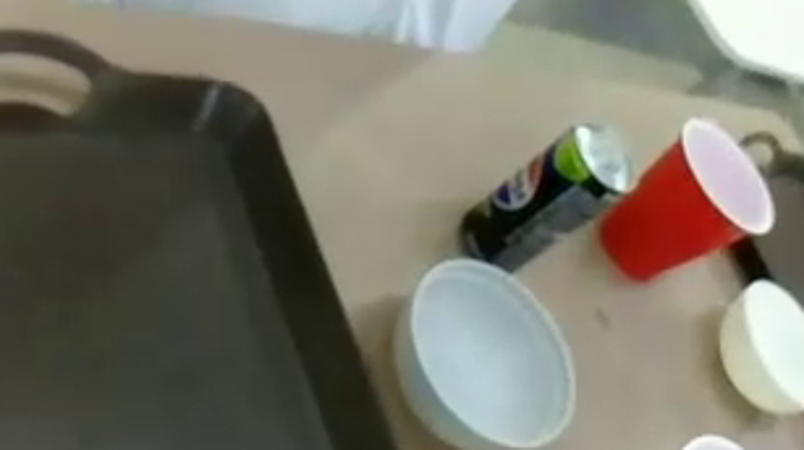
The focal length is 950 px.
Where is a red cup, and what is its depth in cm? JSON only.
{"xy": [703, 197], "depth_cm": 65.7}
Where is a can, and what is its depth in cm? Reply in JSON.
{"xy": [582, 171], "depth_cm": 54.3}
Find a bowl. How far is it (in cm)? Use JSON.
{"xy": [483, 359], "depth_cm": 55.7}
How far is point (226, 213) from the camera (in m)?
0.50
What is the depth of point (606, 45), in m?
2.97
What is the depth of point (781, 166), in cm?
102.1
